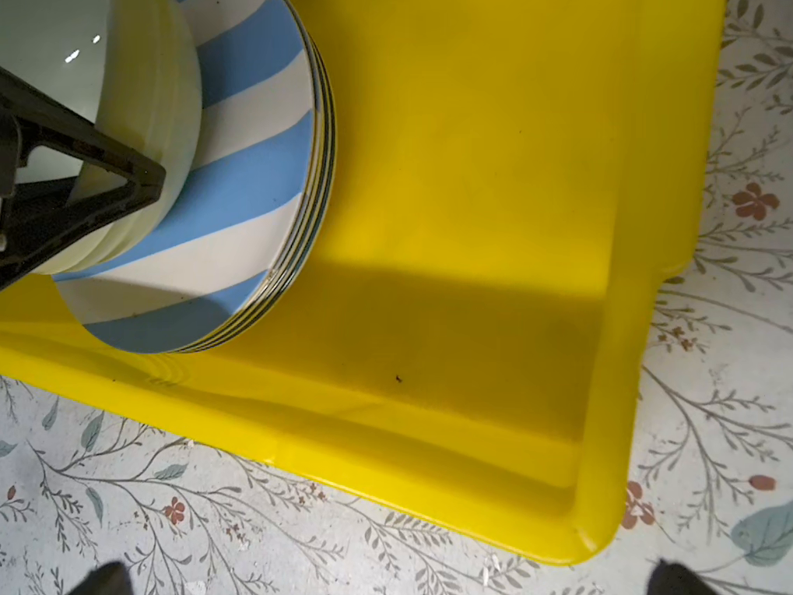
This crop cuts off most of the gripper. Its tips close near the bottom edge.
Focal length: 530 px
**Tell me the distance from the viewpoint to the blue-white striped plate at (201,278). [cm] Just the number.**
26.9

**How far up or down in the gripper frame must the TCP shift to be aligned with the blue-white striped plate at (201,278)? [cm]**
2.7 down

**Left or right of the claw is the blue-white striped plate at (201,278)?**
left

